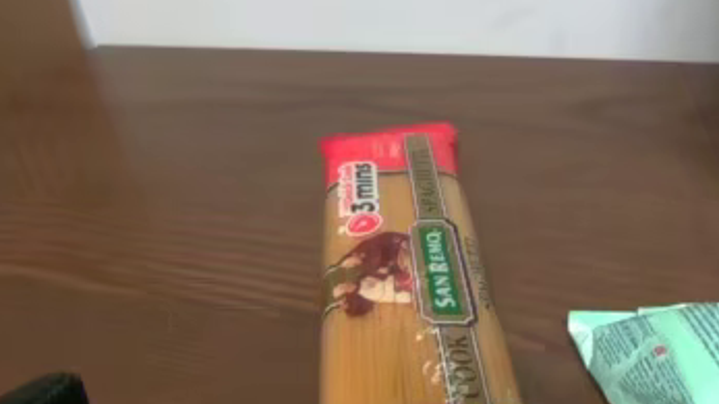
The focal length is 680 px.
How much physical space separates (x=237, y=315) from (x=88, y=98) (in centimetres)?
36.5

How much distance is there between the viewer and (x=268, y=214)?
44.6 centimetres

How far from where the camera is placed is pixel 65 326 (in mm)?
382

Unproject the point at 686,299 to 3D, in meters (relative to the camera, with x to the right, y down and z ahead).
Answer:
(0.168, 0.050, 0.334)

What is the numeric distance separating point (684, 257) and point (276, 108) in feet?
1.14

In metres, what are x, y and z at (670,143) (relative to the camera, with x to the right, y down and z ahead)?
(0.218, -0.041, 0.455)

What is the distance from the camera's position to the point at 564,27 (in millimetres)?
581

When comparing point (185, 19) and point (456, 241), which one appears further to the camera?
point (185, 19)

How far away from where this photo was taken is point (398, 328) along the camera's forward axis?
0.982 ft

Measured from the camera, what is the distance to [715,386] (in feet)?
0.76

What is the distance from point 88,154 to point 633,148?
41.5 cm

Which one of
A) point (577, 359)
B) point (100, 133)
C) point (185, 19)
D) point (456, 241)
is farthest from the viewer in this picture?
point (185, 19)

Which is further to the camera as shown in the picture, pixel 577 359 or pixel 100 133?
pixel 100 133

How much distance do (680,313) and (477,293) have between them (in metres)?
0.09

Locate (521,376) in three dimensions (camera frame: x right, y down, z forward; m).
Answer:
(0.075, 0.081, 0.310)

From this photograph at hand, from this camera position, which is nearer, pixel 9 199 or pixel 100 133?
pixel 9 199

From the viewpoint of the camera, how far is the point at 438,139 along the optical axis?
433 millimetres

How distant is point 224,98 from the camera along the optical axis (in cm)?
60.3

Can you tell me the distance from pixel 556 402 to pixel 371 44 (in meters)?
0.44

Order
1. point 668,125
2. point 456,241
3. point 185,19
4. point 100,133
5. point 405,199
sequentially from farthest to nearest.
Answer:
point 185,19
point 100,133
point 668,125
point 405,199
point 456,241

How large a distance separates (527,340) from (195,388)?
0.529 ft

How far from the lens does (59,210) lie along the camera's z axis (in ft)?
1.59

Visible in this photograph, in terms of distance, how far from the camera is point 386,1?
62.1 cm
